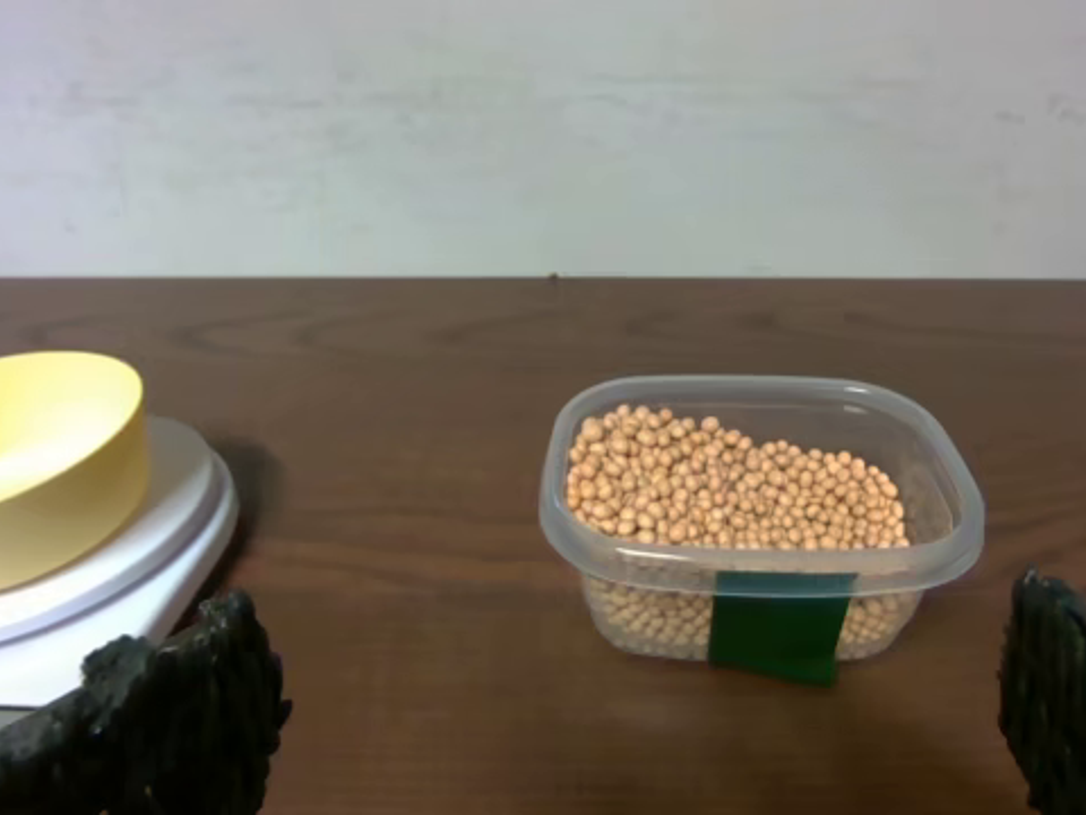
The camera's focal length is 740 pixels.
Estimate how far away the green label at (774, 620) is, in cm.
26.8
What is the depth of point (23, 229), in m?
0.592
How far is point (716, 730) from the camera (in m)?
0.266
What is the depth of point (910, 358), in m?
0.503
